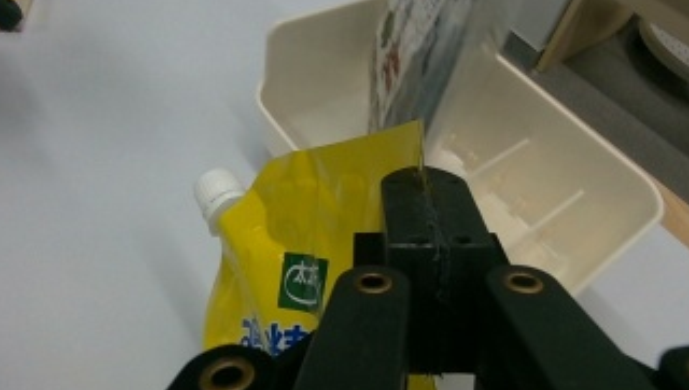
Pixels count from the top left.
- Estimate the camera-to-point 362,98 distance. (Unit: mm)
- 387 mm
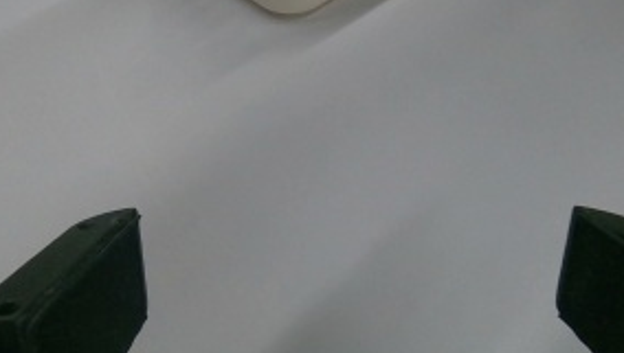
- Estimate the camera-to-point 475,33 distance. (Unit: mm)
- 237 mm
